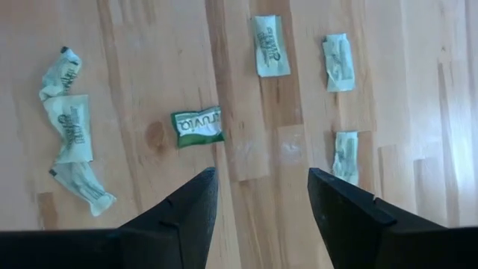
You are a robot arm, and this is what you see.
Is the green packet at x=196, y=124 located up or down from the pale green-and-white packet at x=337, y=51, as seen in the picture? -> down
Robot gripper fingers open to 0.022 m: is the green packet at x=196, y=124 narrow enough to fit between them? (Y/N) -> N
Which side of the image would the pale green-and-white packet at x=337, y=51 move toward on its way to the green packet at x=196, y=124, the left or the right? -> left
